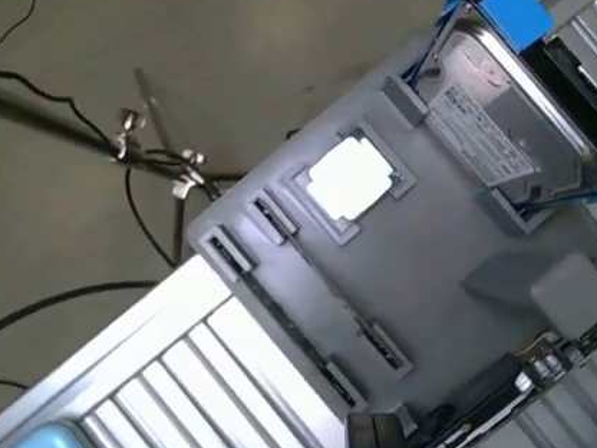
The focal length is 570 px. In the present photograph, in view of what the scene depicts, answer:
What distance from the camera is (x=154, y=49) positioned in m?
1.259

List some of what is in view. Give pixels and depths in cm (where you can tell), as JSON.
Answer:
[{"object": "floor", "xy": [85, 38], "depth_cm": 126.3}, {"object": "pale square processor chip", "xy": [349, 178], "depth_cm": 35.7}, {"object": "hard drive", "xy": [513, 117], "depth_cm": 25.0}, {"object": "ram", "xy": [577, 336]}, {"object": "grey tray", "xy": [442, 234], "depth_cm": 36.6}]

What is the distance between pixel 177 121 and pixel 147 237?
262 mm

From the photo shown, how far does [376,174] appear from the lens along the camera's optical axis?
1.170 ft

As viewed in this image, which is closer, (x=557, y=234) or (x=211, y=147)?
(x=557, y=234)

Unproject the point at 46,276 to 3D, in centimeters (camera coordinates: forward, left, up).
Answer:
(125.5, 54.7, -11.4)

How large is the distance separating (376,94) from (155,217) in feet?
3.124

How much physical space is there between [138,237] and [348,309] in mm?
967

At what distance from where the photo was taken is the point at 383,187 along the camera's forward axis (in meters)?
0.356

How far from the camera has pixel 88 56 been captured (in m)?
1.261

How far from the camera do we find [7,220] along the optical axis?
1265 mm

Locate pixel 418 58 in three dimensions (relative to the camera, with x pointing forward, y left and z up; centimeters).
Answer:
(33.1, -7.1, 9.8)

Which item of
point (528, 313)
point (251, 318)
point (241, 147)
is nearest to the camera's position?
point (528, 313)

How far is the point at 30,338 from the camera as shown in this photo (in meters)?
1.249

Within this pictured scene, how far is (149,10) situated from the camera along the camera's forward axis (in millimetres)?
1263

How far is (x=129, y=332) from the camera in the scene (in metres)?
0.380

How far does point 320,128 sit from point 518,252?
153mm

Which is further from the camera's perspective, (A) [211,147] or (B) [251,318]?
(A) [211,147]
